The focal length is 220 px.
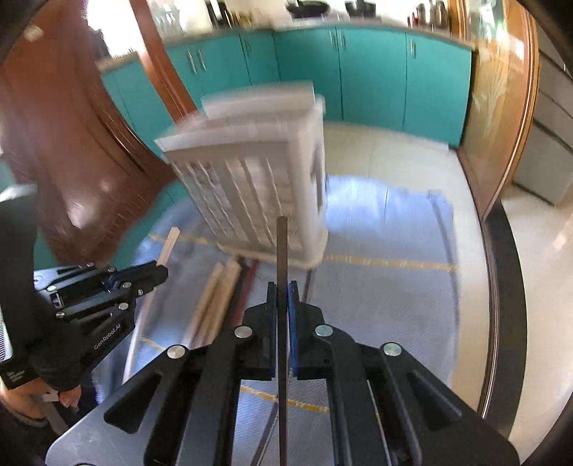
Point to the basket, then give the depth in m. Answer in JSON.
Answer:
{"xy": [258, 179], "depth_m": 0.168}

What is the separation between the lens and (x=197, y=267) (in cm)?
26.0

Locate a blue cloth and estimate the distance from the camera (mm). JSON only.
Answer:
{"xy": [387, 229], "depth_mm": 250}

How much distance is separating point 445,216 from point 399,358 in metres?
0.266

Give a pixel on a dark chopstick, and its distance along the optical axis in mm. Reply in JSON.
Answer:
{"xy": [282, 247], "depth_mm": 140}

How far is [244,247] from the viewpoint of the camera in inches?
10.21

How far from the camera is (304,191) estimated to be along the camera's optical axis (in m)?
0.164

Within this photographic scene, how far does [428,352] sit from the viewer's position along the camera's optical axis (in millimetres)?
149

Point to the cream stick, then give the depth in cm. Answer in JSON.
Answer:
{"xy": [169, 244], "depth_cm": 16.8}

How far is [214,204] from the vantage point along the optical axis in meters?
0.214

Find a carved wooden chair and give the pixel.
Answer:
(82,151)

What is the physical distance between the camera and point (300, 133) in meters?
0.127

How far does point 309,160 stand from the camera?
0.483 ft

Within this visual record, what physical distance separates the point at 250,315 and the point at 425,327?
0.176 m

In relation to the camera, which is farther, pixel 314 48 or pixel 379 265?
pixel 314 48

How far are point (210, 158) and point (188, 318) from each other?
169 mm

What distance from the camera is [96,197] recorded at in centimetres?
19.4

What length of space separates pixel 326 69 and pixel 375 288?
4.653 ft

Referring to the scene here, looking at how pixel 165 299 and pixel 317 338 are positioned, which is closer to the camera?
pixel 317 338

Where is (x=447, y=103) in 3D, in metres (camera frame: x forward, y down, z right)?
(0.890, -0.792, 1.006)

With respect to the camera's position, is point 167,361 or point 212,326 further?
point 212,326

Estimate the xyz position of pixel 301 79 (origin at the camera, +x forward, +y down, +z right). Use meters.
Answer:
(1.209, -1.020, 0.121)
